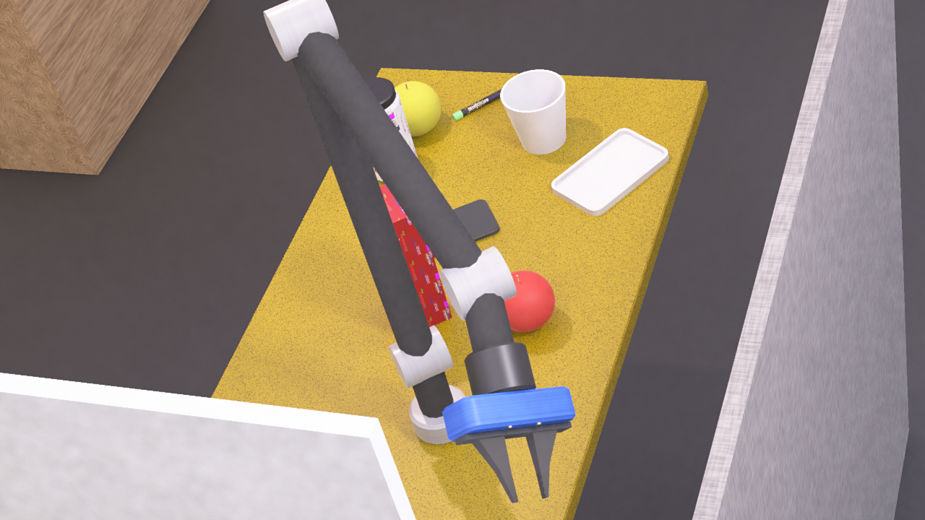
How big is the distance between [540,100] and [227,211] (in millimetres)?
1365

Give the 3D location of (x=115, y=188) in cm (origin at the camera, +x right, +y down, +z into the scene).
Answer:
(-76.4, -15.8, 372.0)

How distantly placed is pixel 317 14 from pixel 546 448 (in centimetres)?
48.0

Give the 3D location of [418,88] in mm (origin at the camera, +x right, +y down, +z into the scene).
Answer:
(-63, -243, 2396)

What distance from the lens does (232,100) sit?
3860 mm

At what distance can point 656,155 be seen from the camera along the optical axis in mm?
2298

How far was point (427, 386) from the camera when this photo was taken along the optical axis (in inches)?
77.34

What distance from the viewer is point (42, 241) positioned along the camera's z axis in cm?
364.2

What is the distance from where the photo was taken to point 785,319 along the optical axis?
1632mm

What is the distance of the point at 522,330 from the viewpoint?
2.09m

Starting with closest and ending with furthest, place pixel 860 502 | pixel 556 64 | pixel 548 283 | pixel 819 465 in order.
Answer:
1. pixel 819 465
2. pixel 548 283
3. pixel 860 502
4. pixel 556 64

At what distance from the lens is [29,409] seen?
4.847 feet

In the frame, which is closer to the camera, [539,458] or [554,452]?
[539,458]

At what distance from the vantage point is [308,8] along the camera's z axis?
1.67 m

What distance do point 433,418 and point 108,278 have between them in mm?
1670

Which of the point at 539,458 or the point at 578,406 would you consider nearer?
the point at 539,458

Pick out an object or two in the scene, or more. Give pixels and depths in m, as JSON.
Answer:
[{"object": "pen", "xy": [477, 105], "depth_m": 2.443}, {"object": "tray", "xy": [610, 172], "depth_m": 2.293}]

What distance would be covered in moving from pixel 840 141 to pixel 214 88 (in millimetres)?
2278
